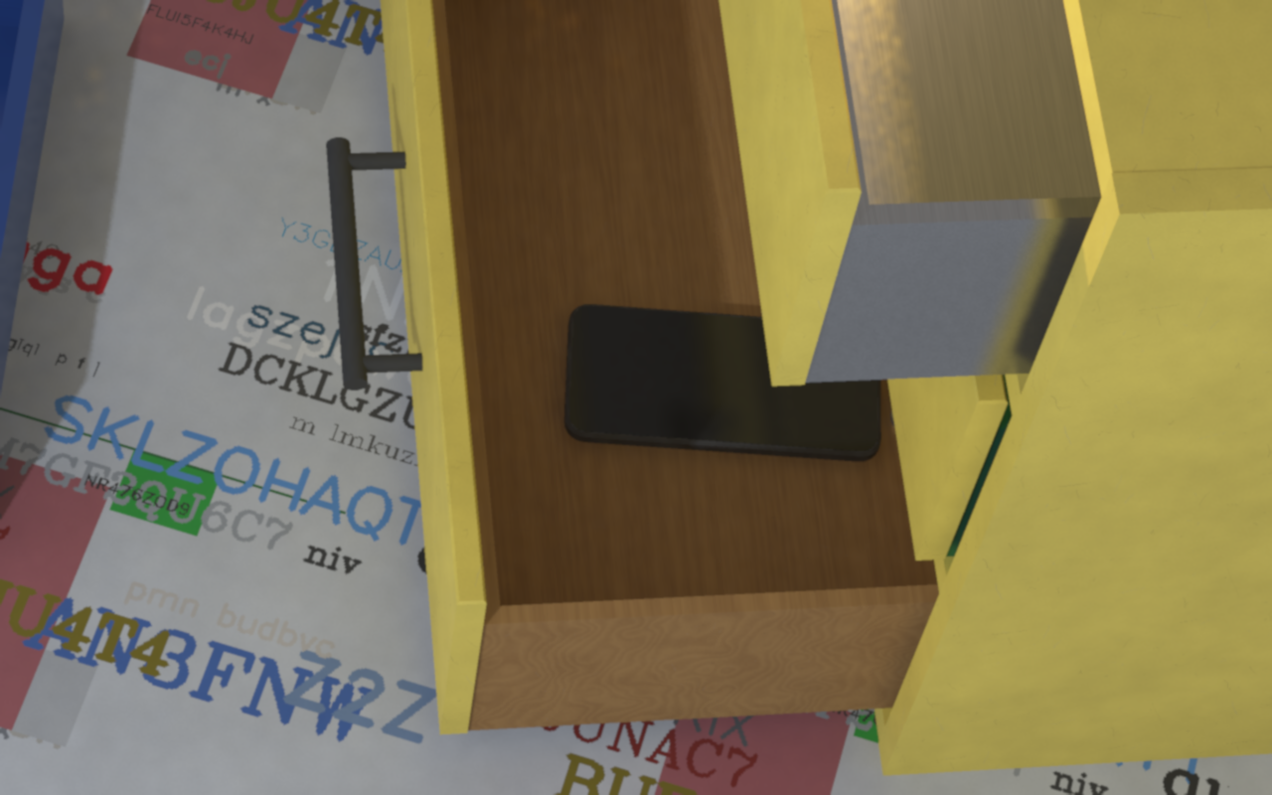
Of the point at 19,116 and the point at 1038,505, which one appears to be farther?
the point at 19,116

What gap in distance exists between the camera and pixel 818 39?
46.38 inches

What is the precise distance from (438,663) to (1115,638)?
0.29 metres

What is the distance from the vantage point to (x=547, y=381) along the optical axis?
63.17 inches

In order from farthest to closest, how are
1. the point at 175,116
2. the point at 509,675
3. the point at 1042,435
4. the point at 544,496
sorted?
the point at 175,116 > the point at 544,496 > the point at 509,675 > the point at 1042,435

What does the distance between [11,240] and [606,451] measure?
287mm

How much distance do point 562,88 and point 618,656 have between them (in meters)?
0.34

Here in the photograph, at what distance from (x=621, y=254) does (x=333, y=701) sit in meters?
0.26

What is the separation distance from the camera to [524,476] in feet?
5.18

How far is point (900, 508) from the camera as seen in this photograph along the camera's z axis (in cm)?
159.1

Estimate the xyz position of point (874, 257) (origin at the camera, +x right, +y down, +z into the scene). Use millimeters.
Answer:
(82, -48, 1194)

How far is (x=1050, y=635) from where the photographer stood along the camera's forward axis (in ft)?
4.69

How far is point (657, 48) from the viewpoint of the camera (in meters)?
1.70

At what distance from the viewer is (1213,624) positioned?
1436mm

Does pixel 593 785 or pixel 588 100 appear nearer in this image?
pixel 593 785

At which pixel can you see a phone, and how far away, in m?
(705, 389), 1.601 m

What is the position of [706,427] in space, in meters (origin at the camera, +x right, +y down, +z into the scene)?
(0.032, 0.014, 1.592)

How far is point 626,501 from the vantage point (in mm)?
1578
